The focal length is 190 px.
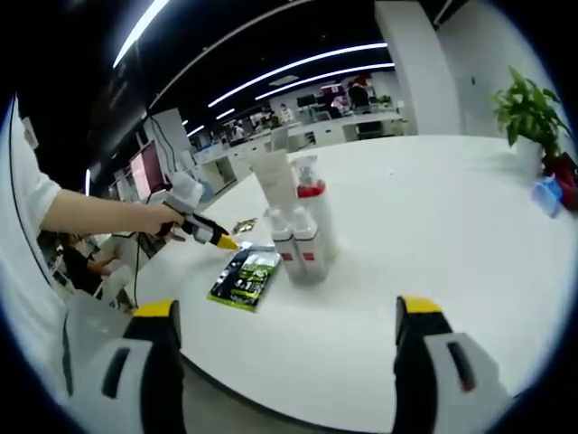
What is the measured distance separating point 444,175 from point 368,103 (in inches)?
150.80

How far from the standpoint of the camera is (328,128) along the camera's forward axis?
7.048ft

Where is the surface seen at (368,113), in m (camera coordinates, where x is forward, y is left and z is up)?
(2.988, -1.551, 1.952)

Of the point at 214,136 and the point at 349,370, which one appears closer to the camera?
the point at 349,370

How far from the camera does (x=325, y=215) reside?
0.874 ft

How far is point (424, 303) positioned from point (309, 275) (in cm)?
20.2

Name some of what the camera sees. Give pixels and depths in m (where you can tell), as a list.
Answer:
- red collar (312, 194): 0.252 m
- potted plant (528, 113)
- tall white tube (274, 181): 0.270 m
- round white table (433, 235): 0.254 m

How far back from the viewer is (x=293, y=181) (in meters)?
0.272

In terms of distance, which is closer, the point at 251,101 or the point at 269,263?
the point at 269,263

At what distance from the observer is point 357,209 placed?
405mm

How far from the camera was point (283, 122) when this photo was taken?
16.029 feet

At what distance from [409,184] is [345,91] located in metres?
4.633

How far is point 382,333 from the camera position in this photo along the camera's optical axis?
0.166m

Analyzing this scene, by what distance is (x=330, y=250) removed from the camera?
29.5cm

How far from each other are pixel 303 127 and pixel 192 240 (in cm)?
281.0

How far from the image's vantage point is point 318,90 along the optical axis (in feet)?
15.337

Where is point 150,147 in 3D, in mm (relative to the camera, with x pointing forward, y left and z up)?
(585, 556, 277)

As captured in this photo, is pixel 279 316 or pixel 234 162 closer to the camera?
pixel 279 316
